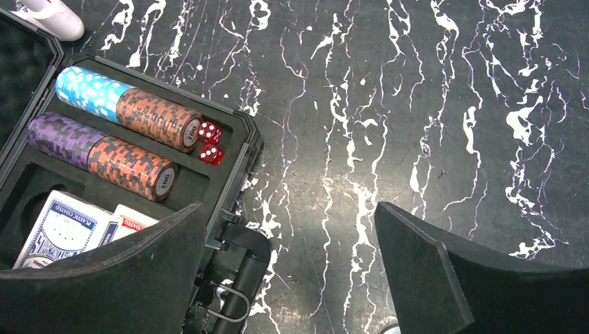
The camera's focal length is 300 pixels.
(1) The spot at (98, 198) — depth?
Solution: 27.5 cm.
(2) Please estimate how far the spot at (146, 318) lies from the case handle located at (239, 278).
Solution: 20.8 cm.
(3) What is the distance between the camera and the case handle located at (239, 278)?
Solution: 28.7 cm.
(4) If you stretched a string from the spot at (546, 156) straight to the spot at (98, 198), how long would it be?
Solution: 45.2 cm.
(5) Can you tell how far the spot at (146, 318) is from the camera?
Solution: 8.9 cm.
